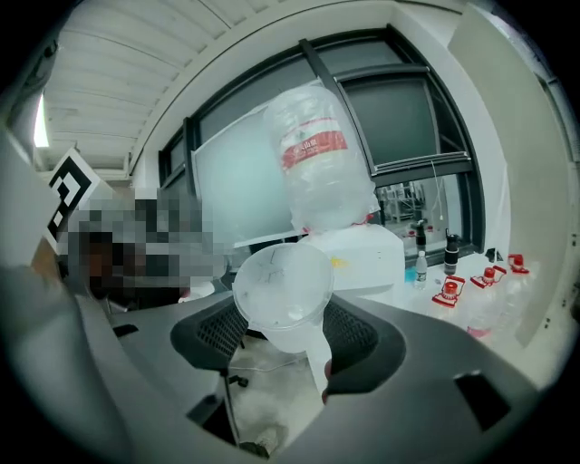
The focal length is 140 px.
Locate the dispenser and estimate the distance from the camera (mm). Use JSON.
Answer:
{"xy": [358, 258], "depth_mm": 279}

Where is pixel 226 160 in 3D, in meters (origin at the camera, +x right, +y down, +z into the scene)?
(-0.634, -0.686, 1.237)

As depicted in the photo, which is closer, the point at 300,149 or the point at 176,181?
the point at 300,149

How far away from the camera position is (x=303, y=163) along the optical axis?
0.335 meters

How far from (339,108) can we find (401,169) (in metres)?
0.684

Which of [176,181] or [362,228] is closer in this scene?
[362,228]

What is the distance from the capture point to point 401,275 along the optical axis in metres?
0.249

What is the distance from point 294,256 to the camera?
11.7 cm

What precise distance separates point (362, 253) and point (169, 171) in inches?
108.37

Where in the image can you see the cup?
(283,294)

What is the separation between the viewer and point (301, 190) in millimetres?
362

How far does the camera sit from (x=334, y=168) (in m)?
0.313

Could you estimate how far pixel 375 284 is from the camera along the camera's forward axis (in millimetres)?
272

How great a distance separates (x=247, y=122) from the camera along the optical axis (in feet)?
3.568

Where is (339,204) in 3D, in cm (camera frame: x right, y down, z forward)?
(13.2, -6.3, 34.2)

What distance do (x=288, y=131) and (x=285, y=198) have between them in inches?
29.55

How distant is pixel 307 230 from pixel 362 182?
205 mm

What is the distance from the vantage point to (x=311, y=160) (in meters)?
0.323
